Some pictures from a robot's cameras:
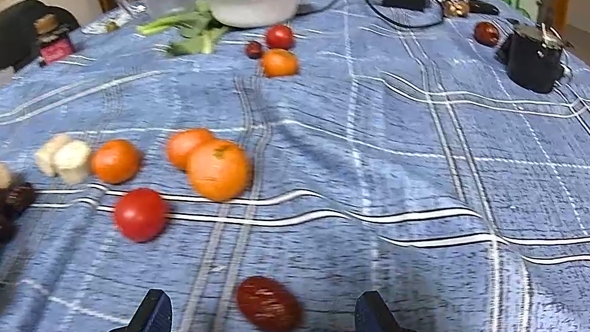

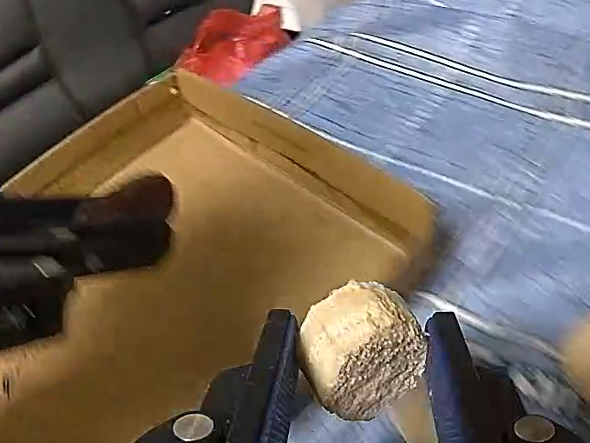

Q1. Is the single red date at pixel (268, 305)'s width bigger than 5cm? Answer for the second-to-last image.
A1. No

